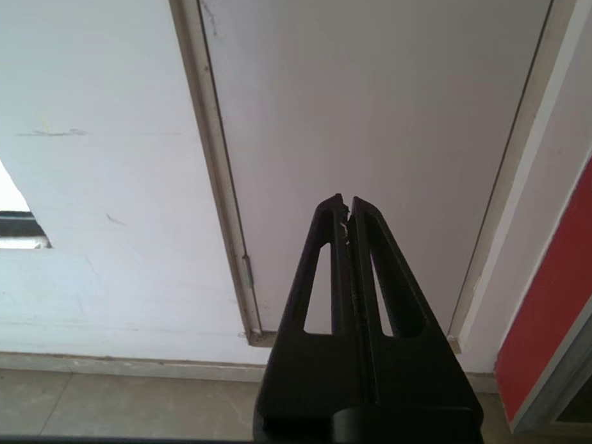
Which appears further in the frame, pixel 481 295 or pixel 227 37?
pixel 481 295

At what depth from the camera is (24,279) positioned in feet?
3.446

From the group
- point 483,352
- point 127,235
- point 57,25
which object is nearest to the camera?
point 57,25

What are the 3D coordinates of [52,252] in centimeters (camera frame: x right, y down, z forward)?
(-55.9, 6.9, 97.0)

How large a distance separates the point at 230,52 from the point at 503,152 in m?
0.491

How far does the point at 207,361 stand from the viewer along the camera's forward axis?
47.30 inches

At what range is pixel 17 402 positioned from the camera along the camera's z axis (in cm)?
124.3

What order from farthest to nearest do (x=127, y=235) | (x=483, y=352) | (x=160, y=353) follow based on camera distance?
(x=160, y=353), (x=483, y=352), (x=127, y=235)

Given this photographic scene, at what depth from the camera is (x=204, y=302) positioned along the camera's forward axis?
3.372 ft

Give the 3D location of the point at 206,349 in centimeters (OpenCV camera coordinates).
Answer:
(-24.7, 35.5, 116.3)

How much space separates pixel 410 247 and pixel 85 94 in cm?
67.6

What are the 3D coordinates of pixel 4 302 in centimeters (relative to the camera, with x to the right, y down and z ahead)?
(-77.9, 21.6, 112.7)

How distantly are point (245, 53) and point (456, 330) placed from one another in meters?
0.825

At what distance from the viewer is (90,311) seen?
110.4cm

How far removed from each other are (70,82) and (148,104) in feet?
0.424

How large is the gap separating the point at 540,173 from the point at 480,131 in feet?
0.417

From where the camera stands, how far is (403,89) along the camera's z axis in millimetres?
667

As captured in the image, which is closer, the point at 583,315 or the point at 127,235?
the point at 583,315

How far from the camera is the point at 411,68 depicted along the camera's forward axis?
2.117ft

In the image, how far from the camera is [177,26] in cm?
62.5

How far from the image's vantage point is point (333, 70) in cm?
66.1

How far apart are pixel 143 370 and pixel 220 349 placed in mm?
272

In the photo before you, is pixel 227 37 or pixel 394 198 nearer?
pixel 227 37
